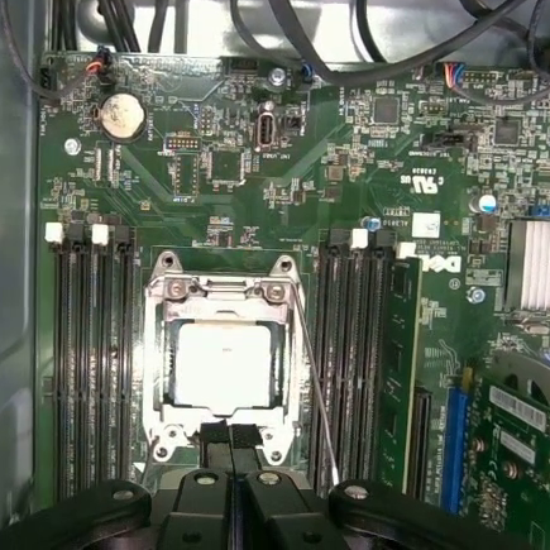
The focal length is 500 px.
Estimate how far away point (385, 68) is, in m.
0.226
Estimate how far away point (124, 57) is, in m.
0.235
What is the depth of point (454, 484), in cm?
24.1
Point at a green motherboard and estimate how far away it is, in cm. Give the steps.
Location: (211, 165)
Edges: (37, 281), (508, 281)
Size in the image = 508 − 37 = 471 px
Real size ≈ 22.9 cm
Distance = focal length × real size / size in the image = 500 × 22.9 / 471 = 24.3 cm
